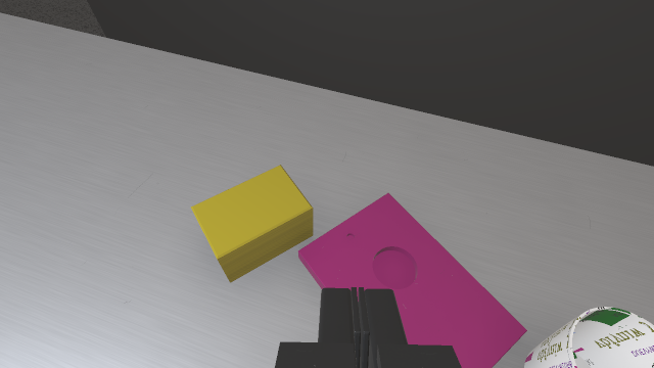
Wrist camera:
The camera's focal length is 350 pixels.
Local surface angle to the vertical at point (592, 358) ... 8 degrees
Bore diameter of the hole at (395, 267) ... 1.3 in
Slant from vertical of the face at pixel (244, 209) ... 90 degrees
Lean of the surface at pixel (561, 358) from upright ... 5 degrees
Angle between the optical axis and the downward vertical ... 36 degrees
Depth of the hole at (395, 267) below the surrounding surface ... 0.3 in
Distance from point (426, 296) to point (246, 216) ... 5.5 in
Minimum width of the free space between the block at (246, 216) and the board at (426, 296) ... 0.4 in
